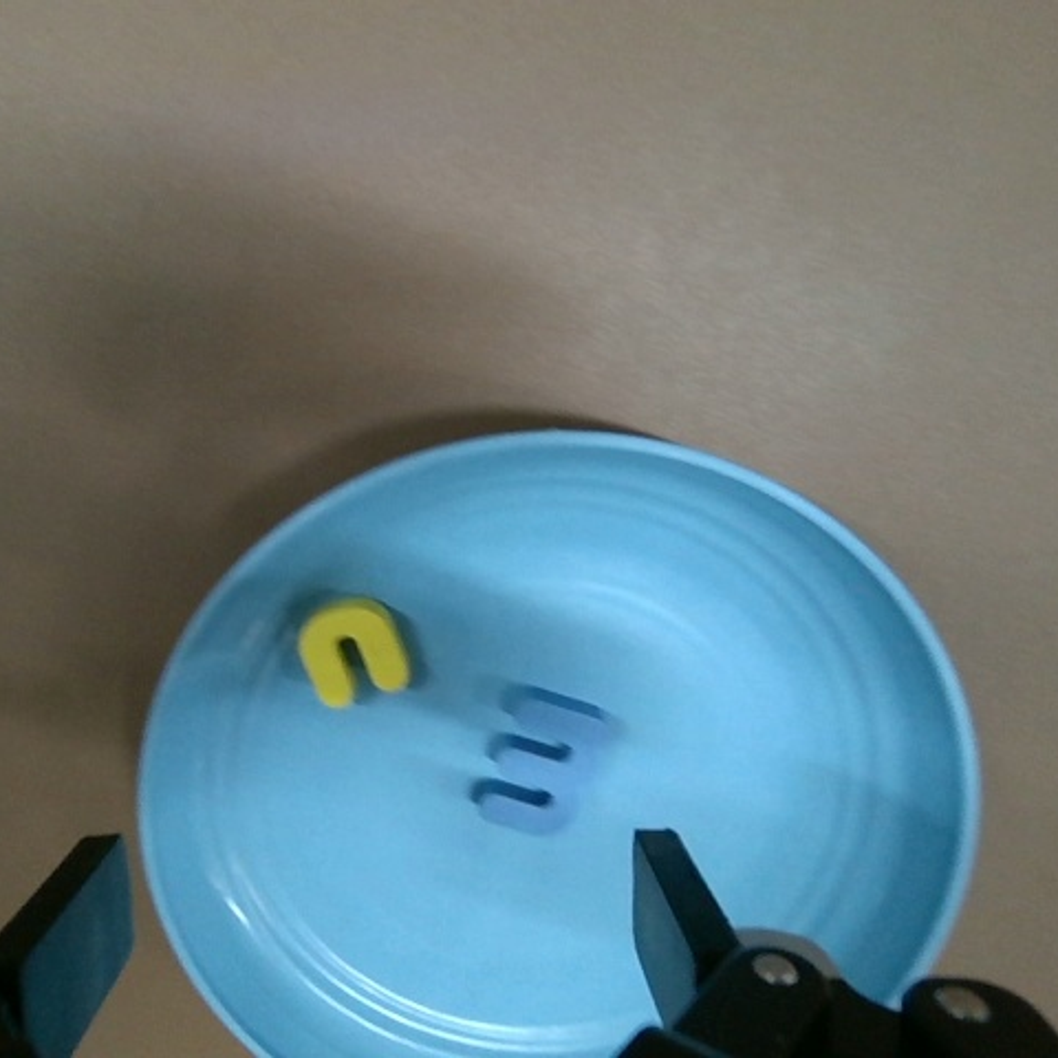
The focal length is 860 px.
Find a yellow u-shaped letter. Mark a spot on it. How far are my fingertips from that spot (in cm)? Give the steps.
Where the fingertips would meet: pixel (382, 843), depth ~ 16.4 cm
Yellow u-shaped letter: pixel (362, 622), depth ~ 20.3 cm
Forward = object depth - fingertip depth = 20.3 - 16.4 = 3.9 cm
Right of the fingertips ~ -0.7 cm
Down from the fingertips ~ -3.8 cm
Total distance = sqrt(forward**2 + right**2 + down**2) = sqrt(3.9**2 + (-0.7)**2 + (-3.8)**2) = 5.5 cm
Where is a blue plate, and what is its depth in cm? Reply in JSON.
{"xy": [358, 904], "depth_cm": 22.9}
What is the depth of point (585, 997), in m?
0.233
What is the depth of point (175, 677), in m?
0.192
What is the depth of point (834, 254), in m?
0.188
